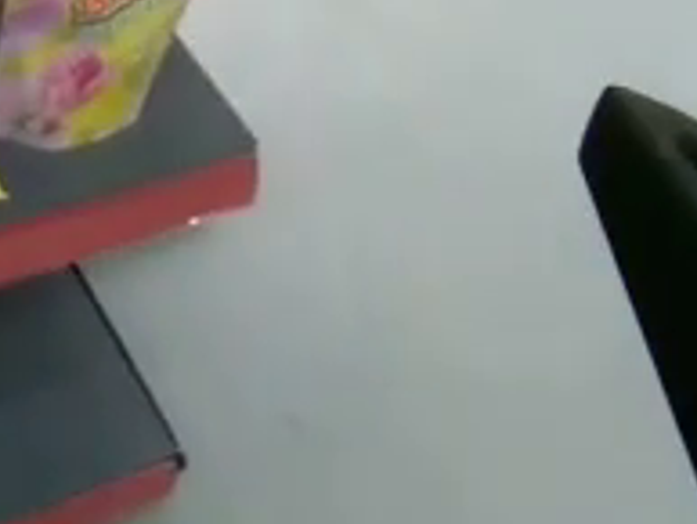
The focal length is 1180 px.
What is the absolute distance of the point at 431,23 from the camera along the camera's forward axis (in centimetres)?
185.0

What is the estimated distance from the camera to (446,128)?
5.623ft

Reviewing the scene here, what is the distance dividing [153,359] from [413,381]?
0.981 feet

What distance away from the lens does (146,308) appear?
1.374 m

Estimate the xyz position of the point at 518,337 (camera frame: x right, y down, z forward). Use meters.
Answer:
(0.187, 0.087, 1.519)

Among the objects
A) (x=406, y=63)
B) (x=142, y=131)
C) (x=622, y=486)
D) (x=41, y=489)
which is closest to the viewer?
(x=142, y=131)

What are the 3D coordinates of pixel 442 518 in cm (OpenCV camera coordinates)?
(8.8, 26.6, 133.8)

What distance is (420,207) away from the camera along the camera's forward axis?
1606 millimetres

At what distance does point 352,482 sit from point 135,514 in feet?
0.787

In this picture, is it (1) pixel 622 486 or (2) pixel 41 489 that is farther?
(1) pixel 622 486

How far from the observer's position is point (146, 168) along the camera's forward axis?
0.832 metres

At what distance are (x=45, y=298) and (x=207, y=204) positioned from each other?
0.411 meters

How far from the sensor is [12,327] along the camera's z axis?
1180mm

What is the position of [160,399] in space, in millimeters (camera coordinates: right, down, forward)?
(-205, 152, 1315)

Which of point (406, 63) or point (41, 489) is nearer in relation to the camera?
point (41, 489)

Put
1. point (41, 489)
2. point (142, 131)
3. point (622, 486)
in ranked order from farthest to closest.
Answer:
point (622, 486) → point (41, 489) → point (142, 131)

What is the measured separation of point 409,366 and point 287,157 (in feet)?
1.078

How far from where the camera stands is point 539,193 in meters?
1.681

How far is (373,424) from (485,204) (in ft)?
1.292

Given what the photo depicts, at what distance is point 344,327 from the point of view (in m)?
1.453

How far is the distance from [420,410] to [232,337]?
22.0 cm

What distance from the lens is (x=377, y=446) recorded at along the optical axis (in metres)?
1.366

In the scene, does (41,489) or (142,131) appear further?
(41,489)
